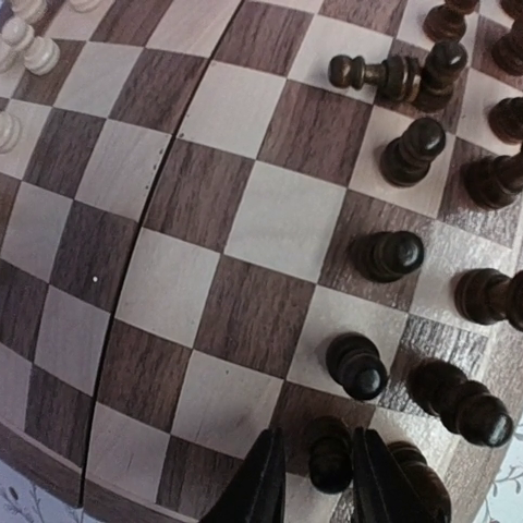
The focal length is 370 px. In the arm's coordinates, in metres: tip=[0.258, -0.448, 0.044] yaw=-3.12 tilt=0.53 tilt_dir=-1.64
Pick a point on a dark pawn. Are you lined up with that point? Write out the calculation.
Dark pawn: at (470, 413)
Where the gripper would land: (319, 444)
Error right in the image: about 0.034 m
Error up in the image: about 0.014 m
Image right, in the arm's axes = (cos(yaw), sin(yaw)) = (cos(-3.12), sin(-3.12)) = (-1.000, -0.022)
Image up, in the arm's axes = (-sin(yaw), cos(yaw)) = (0.022, -1.000)
Move = error right * image right + error up * image up = 0.034 * (-1.000, -0.022) + 0.014 * (0.022, -1.000) = (-0.034, -0.015) m
New position = tip + move = (0.258, -0.448) + (-0.034, -0.015) = (0.224, -0.463) m
Distance to move = sqrt((-0.034)^2 + (-0.015)^2) = 0.037 m
Lined up (within 0.02 m)? 0.037 >= 0.02, so no
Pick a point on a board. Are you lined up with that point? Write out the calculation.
Board: at (189, 185)
Where the gripper would land: (319, 444)
Error right in the image: about -0.039 m
Error up in the image: about 0.076 m
Image right, in the arm's axes = (cos(yaw), sin(yaw)) = (cos(-3.12), sin(-3.12)) = (-1.000, -0.022)
Image up, in the arm's axes = (-sin(yaw), cos(yaw)) = (0.022, -1.000)
Move = error right * image right + error up * image up = -0.039 * (-1.000, -0.022) + 0.076 * (0.022, -1.000) = (0.041, -0.075) m
New position = tip + move = (0.258, -0.448) + (0.041, -0.075) = (0.299, -0.523) m
Distance to move = sqrt(0.041^2 + (-0.075)^2) = 0.085 m
Lined up (within 0.02 m)? 0.085 >= 0.02, so no
